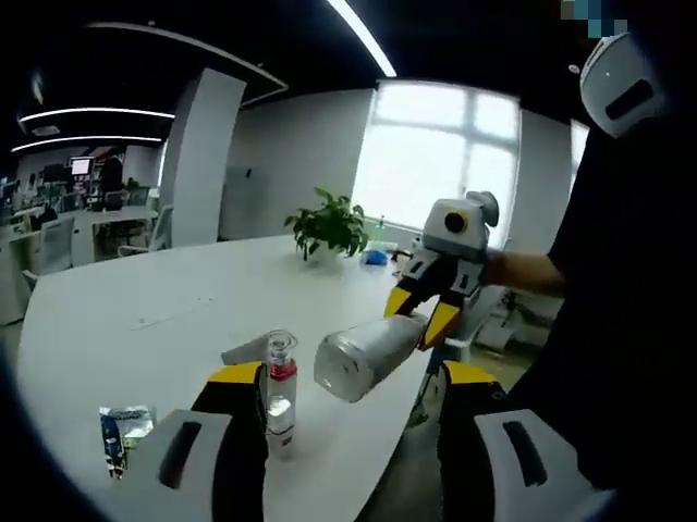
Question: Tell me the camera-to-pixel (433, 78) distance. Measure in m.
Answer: 1.97m.

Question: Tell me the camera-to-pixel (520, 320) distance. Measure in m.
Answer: 1.83m.

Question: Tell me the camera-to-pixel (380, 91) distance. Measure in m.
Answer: 2.28m.

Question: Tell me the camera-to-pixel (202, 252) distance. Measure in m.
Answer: 0.95m.

